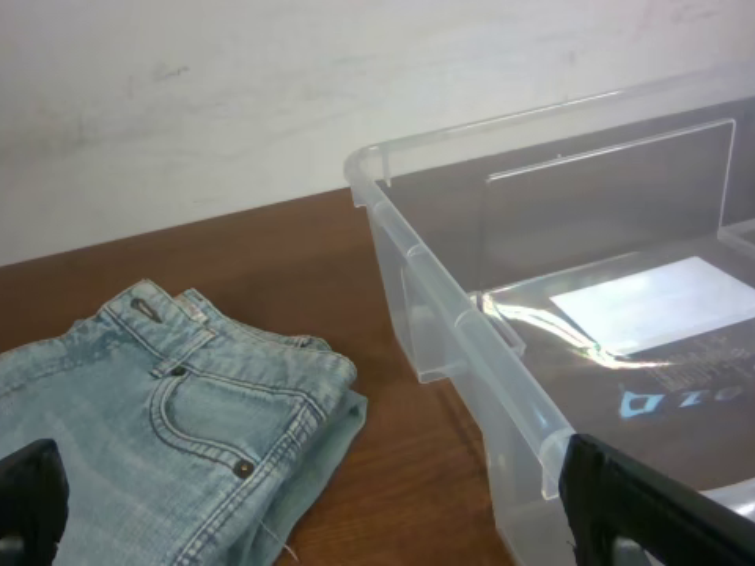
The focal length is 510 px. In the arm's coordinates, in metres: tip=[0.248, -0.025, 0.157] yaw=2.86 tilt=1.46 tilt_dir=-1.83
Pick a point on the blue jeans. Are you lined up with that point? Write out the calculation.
Blue jeans: pixel (198, 409)
Going straight down, the gripper lands: below the picture
Error right in the picture ~ -0.094 m
Error up in the picture ~ 0.152 m
Picture right, in the arm's axes = (cos(yaw), sin(yaw)) = (cos(2.86), sin(2.86)) = (-0.961, 0.278)
Picture up, in the arm's axes = (-sin(yaw), cos(yaw)) = (-0.278, -0.961)
Move = error right * picture right + error up * picture up = -0.094 * (-0.961, 0.278) + 0.152 * (-0.278, -0.961) = (0.048, -0.172) m
Goal = tip + move = (0.248, -0.025) + (0.048, -0.172) = (0.296, -0.197) m
Distance to move = sqrt(0.048**2 + (-0.172)**2) = 0.179 m
Lined up (within 0.02 m)? 0.179 >= 0.02, so no
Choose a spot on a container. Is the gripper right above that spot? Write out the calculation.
Container: pixel (593, 222)
Going straight down, the gripper lands: below the picture
Error right in the picture ~ 0.192 m
Error up in the picture ~ 0.293 m
Picture right, in the arm's axes = (cos(yaw), sin(yaw)) = (cos(2.86), sin(2.86)) = (-0.961, 0.278)
Picture up, in the arm's axes = (-sin(yaw), cos(yaw)) = (-0.278, -0.961)
Move = error right * picture right + error up * picture up = 0.192 * (-0.961, 0.278) + 0.293 * (-0.278, -0.961) = (-0.266, -0.228) m
Goal = tip + move = (0.248, -0.025) + (-0.266, -0.228) = (-0.018, -0.253) m
Distance to move = sqrt((-0.266)**2 + (-0.228)**2) = 0.350 m
Lined up (within 0.02 m)? 0.350 >= 0.02, so no
